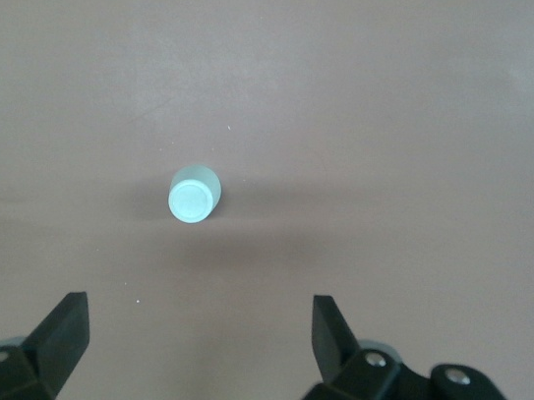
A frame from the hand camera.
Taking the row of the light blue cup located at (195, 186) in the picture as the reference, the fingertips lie below it.
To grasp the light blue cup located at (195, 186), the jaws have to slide left.
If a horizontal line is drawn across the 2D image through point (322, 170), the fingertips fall below it.
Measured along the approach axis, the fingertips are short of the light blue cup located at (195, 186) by 31.7 centimetres.
